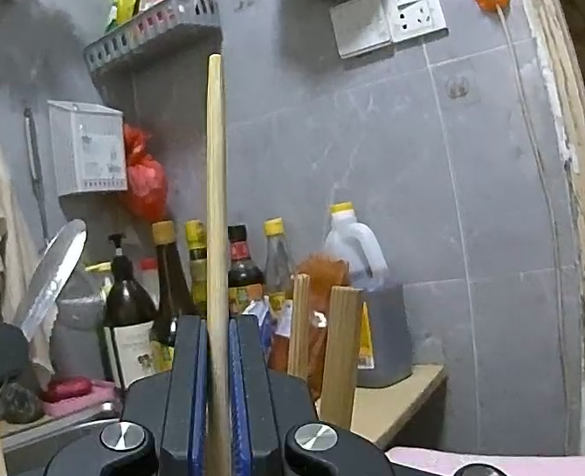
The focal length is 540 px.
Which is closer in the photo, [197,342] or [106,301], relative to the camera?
[197,342]

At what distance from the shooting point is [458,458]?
44.1 cm

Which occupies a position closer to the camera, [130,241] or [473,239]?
[473,239]

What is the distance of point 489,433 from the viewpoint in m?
0.72

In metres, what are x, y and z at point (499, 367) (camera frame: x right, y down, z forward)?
(0.296, 0.184, 0.707)

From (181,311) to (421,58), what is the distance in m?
0.49

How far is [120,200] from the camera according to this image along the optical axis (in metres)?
0.93

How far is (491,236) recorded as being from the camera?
699 mm

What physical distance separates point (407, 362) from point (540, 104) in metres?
0.39

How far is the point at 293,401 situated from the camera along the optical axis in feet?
0.31

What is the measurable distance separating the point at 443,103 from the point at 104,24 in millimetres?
682

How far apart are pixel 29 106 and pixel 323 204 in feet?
1.70

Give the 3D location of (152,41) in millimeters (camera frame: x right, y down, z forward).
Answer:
(-235, -337, 856)

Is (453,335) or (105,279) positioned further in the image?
(105,279)

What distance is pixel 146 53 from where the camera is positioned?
2.960 ft

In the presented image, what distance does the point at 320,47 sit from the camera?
79.6cm

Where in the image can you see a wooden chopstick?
(216, 222)

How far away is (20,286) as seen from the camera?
69.3 cm
